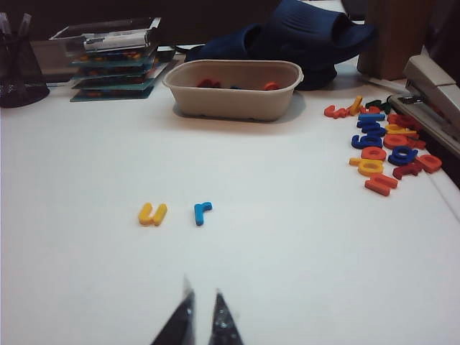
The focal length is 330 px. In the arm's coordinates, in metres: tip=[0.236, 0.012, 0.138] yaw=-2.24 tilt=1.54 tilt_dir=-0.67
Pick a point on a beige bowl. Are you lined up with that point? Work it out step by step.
Beige bowl: at (231, 90)
Spot straight below the gripper: below the picture
Error right in the picture ≈ -0.005 m
Error up in the picture ≈ 0.337 m
Picture right, in the arm's axes = (cos(yaw), sin(yaw)) = (cos(-2.24), sin(-2.24)) = (-0.620, -0.784)
Picture up, in the arm's axes = (-sin(yaw), cos(yaw)) = (0.784, -0.620)
Move = error right × picture right + error up × picture up = -0.005 × (-0.620, -0.784) + 0.337 × (0.784, -0.620) = (0.267, -0.205) m
New position = tip + move = (0.236, 0.012) + (0.267, -0.205) = (0.503, -0.193) m
Distance to move = √(0.267² + (-0.205)²) = 0.337 m
Lined up (within 0.02 m)? 0.337 ≥ 0.02, so no
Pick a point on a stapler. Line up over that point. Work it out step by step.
Stapler: at (431, 90)
Spot straight below the gripper: below the picture
Error right in the picture ≈ 0.224 m
Error up in the picture ≈ 0.308 m
Picture right, in the arm's axes = (cos(yaw), sin(yaw)) = (cos(-2.24), sin(-2.24)) = (-0.620, -0.784)
Picture up, in the arm's axes = (-sin(yaw), cos(yaw)) = (0.784, -0.620)
Move = error right × picture right + error up × picture up = 0.224 × (-0.620, -0.784) + 0.308 × (0.784, -0.620) = (0.103, -0.367) m
New position = tip + move = (0.236, 0.012) + (0.103, -0.367) = (0.339, -0.355) m
Distance to move = √(0.103² + (-0.367)²) = 0.381 m
Lined up before moving (within 0.02 m)? 0.381 ≥ 0.02, so no
